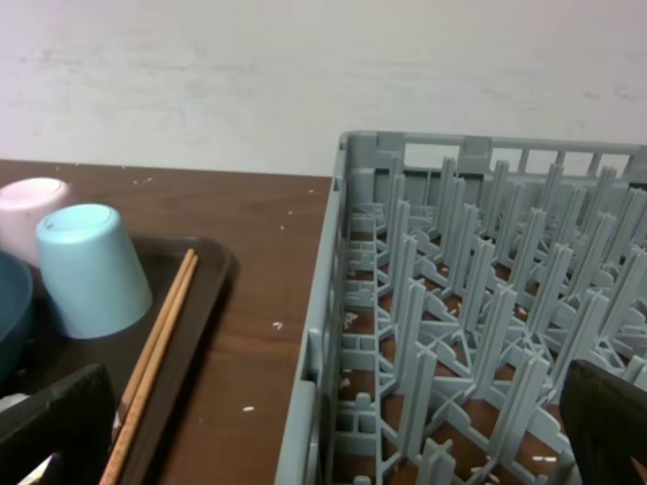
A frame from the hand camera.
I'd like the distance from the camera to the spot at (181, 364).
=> About 30.5 cm.
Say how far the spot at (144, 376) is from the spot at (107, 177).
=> 39.3 cm or so.
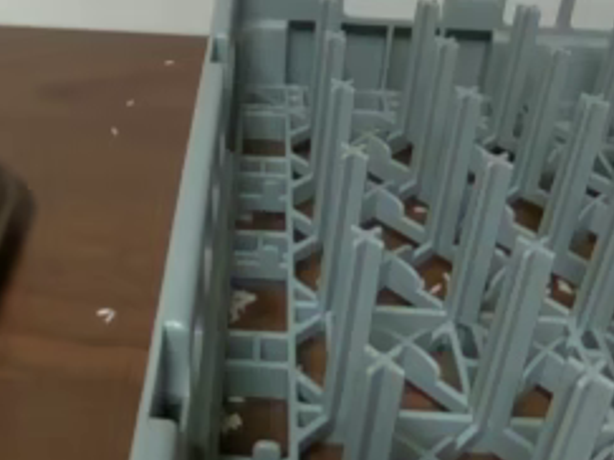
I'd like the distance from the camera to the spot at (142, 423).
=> About 17.9 cm.
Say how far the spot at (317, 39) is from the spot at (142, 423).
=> 33.5 cm or so.
